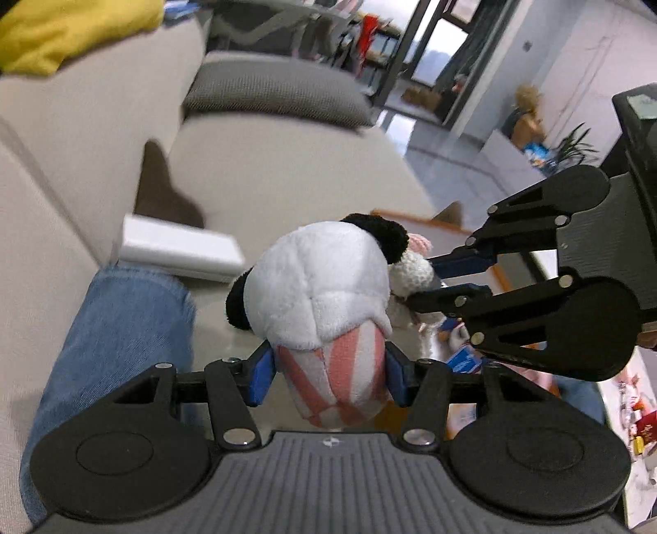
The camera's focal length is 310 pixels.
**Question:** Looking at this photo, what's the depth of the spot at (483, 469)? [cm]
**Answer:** 4.4 centimetres.

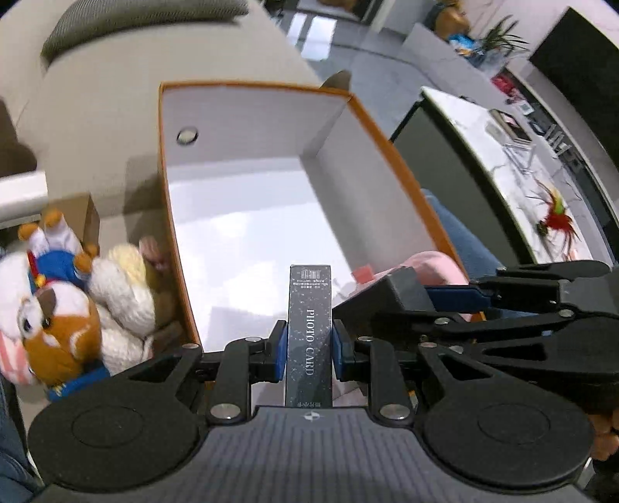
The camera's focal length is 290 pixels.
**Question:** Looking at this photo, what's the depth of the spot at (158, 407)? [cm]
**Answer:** 5.4 centimetres.

